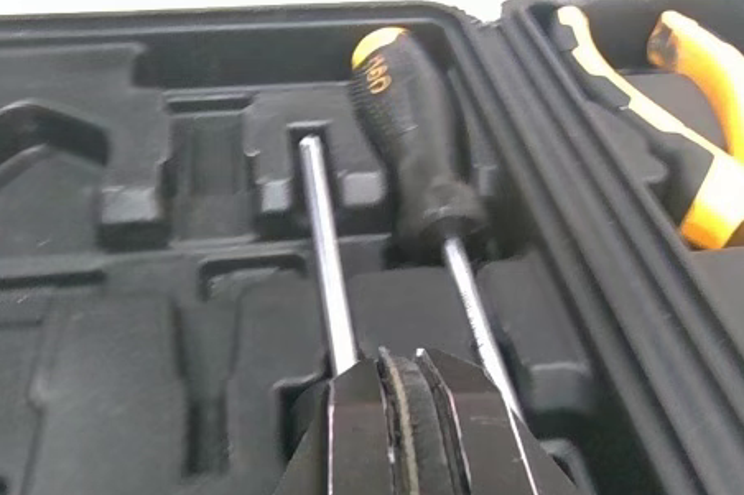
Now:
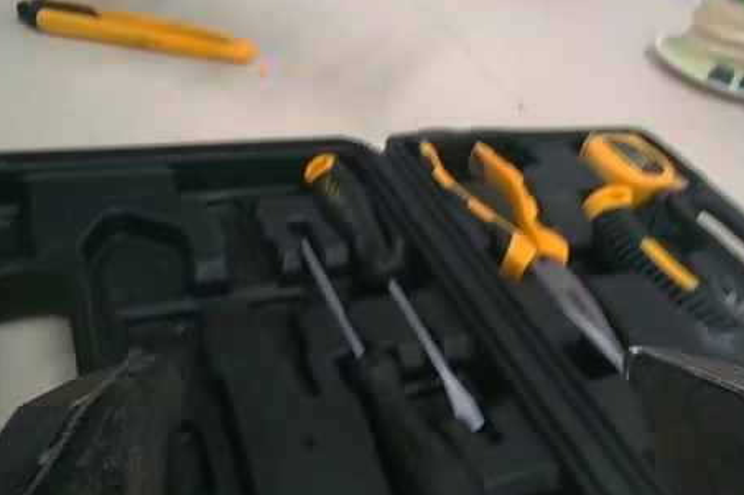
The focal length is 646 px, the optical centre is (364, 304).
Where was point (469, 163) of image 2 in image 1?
[651, 47]
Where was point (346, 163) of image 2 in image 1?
[422, 40]
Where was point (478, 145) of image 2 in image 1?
[668, 16]
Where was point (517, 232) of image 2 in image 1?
[725, 159]
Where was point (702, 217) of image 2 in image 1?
out of view
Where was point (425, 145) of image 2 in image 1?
[568, 12]
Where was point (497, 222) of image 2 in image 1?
[685, 139]
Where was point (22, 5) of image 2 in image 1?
out of view
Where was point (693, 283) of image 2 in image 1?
out of view
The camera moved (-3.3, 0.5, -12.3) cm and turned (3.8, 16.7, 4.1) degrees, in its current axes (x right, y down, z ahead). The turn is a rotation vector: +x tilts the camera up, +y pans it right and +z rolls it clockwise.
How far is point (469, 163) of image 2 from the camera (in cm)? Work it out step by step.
Same point in image 1: (651, 47)
Lens distortion: small
With the camera's turn undone = (651, 47) rotated by (-3.8, -16.7, -4.1) degrees = (427, 101)
Disparity in y = 101 - 163 = -62 px
Pixels from centre = 101 - 304 = -203 px
Depth = (focal length × move down - pixels from centre × move ahead) / disparity = (646 × 0.5 - (-203) × (-12.3)) / (-62) = (323 - 2496.9) / (-62) = -2173.9 / (-62) = 35.1 cm
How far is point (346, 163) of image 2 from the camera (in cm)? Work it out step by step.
Same point in image 1: (422, 40)
Lens distortion: small
With the camera's turn undone = (422, 40) rotated by (-3.8, -16.7, -4.1) degrees = (215, 87)
Disparity in x = 215 - 346 = -131 px
Pixels from centre = 215 - 364 = -149 px
Depth = (focal length × move right - pixels from centre × move ahead) / disparity = (646 × (-3.3) - (-149) × (-12.3)) / (-131) = (-2131.8 - 1832.7) / (-131) = -3964.5 / (-131) = 30.3 cm
